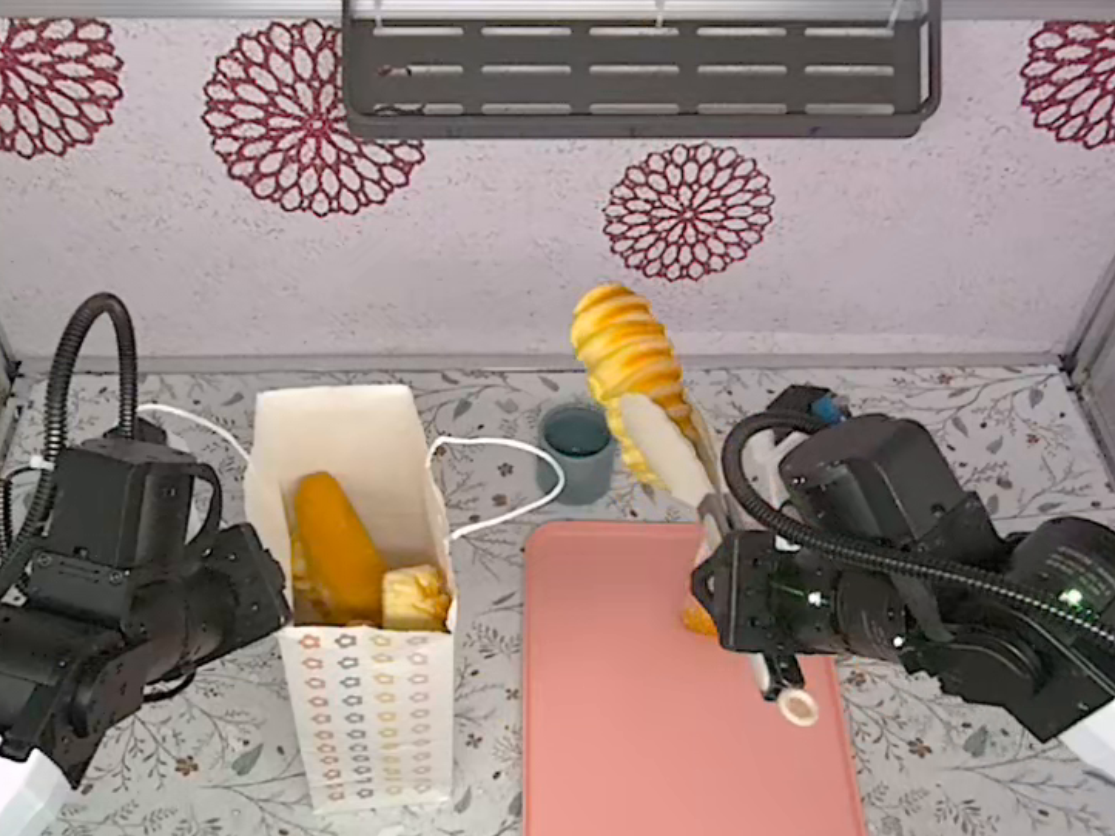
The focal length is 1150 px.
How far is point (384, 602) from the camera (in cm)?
81.0
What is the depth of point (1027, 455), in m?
1.166
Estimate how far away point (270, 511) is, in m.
0.854
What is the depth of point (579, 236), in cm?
117.5
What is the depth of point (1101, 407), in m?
1.270
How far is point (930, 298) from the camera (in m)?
1.235
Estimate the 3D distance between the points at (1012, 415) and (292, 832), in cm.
83.6
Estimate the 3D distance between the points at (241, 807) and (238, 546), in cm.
35.7
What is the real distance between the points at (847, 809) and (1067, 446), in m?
0.496
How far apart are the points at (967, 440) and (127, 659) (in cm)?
93.7
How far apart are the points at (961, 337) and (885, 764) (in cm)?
54.6
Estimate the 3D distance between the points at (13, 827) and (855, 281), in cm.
101.5
